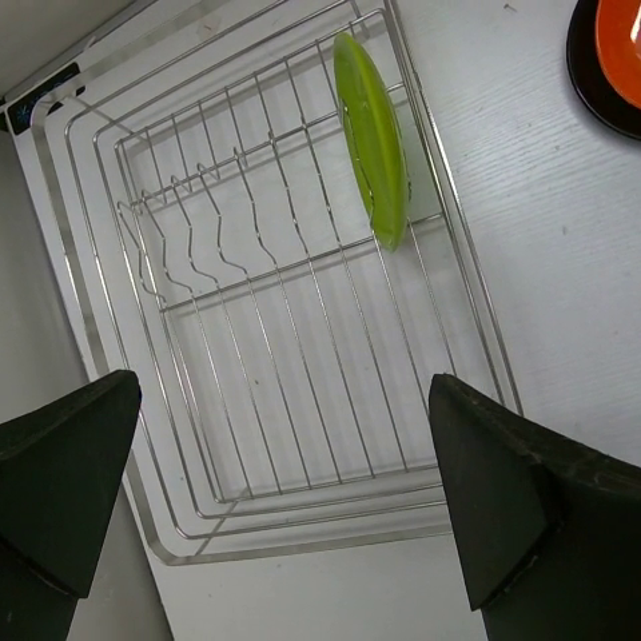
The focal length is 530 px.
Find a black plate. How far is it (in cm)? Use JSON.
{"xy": [593, 87], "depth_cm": 37.2}
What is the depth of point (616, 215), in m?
0.385
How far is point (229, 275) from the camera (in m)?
0.505
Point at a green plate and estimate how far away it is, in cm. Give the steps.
Position in the image: (367, 112)
Opposite edges: (349, 34), (398, 245)
Apparent size = sqrt((398 - 349)^2 + (245 - 34)^2) = 217 px
Real size: about 13.7 cm
Depth = focal length * real size / apparent size = 530 * 13.7 / 217 = 33.5 cm
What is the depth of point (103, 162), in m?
0.546
